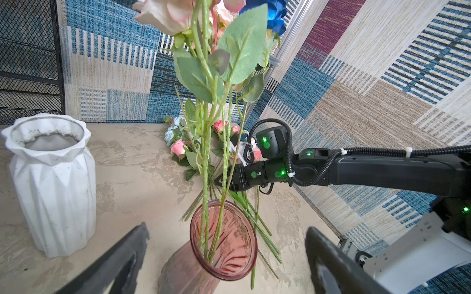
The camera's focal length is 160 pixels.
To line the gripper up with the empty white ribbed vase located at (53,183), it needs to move 20.4 centimetres left.
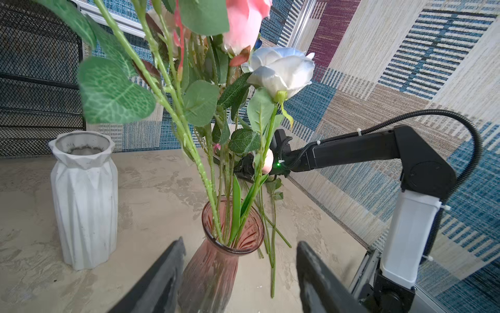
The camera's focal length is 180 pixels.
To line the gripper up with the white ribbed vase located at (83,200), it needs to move 22.6 centimetres left.
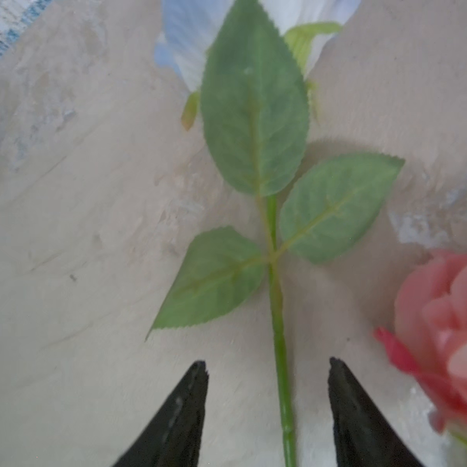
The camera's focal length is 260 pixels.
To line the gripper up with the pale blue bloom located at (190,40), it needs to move 2.8 centimetres left.
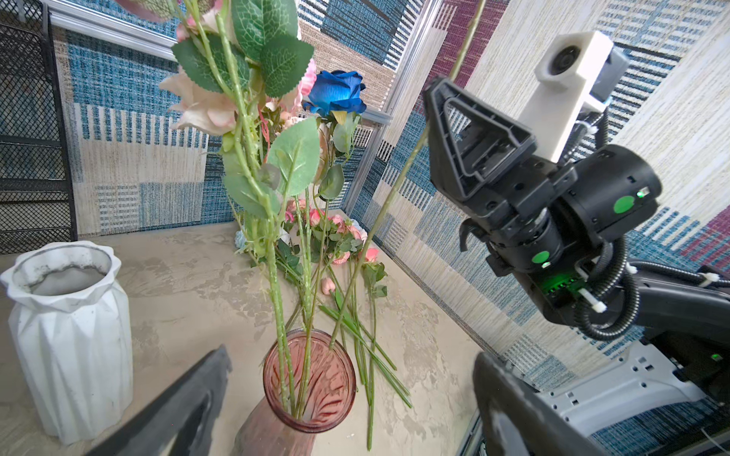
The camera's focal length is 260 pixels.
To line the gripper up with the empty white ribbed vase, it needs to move 24.8 centimetres left.
